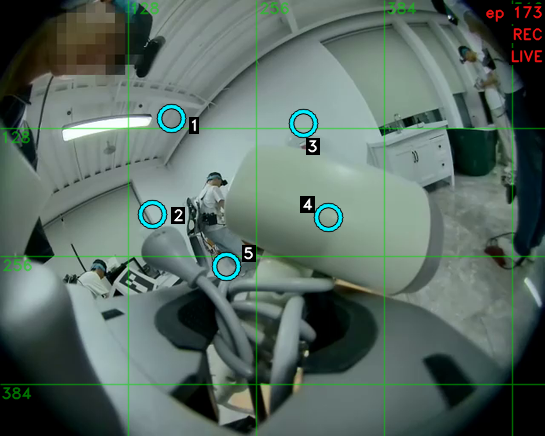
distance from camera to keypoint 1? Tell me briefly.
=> In camera coordinates, keypoint 1 has a depth of 162 centimeters.
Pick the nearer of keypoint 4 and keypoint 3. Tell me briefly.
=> Of keypoint 4 and keypoint 3, the one in front from the camera's view is keypoint 4.
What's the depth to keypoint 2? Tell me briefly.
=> Keypoint 2 lies at roughly 225 centimeters from the camera.
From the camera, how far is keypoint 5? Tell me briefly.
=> Looking through the camera, keypoint 5 is about 221 centimeters away.
